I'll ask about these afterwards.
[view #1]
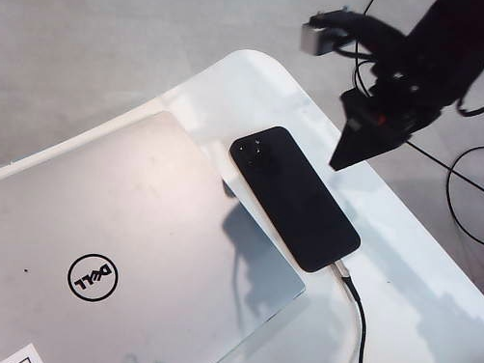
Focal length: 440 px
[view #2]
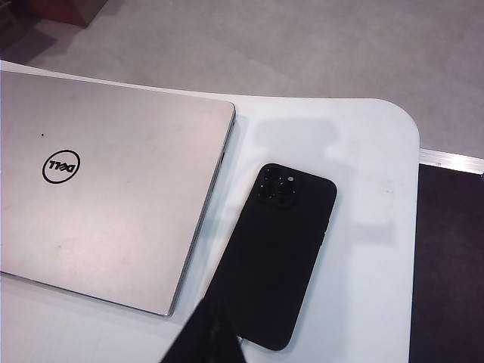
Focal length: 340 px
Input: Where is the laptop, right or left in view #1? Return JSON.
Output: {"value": "left"}
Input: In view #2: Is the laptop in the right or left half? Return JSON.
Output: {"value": "left"}
